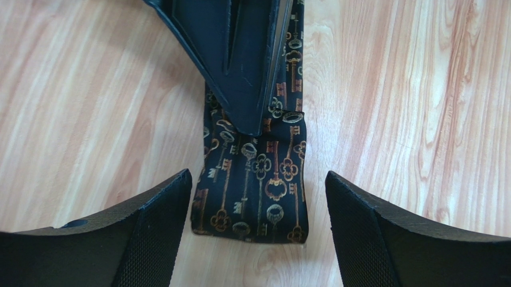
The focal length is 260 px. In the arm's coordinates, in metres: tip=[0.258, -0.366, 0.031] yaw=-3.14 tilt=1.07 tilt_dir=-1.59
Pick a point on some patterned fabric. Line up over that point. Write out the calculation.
Patterned fabric: pixel (249, 206)
Going straight down, the gripper lands at: (257, 179)
Error right in the image ≈ -0.005 m
Error up in the image ≈ -0.015 m
Image right, in the arm's axes = (cos(yaw), sin(yaw)) = (cos(-3.14), sin(-3.14)) = (-1.000, -0.002)
Image up, in the arm's axes = (-sin(yaw), cos(yaw)) = (0.002, -1.000)
Move = error right * image right + error up * image up = -0.005 * (-1.000, -0.002) + (-0.015) * (0.002, -1.000) = (0.005, 0.015) m
Target = tip + move = (0.258, -0.366) + (0.005, 0.015) = (0.263, -0.351) m
Distance to move = sqrt(0.005^2 + 0.015^2) = 0.016 m
Lined up already (within 0.02 m)? 0.016 < 0.02, so yes
